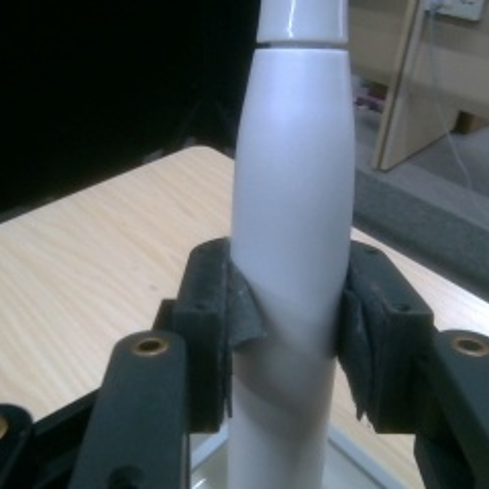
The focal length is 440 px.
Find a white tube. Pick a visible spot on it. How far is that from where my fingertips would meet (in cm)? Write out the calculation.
Where the fingertips would meet: at (276, 270), depth ≈ 11.2 cm
White tube: at (294, 147), depth ≈ 8.1 cm
Forward = object depth − fingertip depth = 8.1 − 11.2 = -3.1 cm
Right of the fingertips ≈ 0.1 cm
Down from the fingertips ≈ -2.4 cm
Distance = √(forward² + right² + down²) = √((-3.1)² + 0.1² + (-2.4)²) = 3.9 cm
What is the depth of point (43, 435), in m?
0.06
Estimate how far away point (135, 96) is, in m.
0.81
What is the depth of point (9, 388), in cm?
31.9
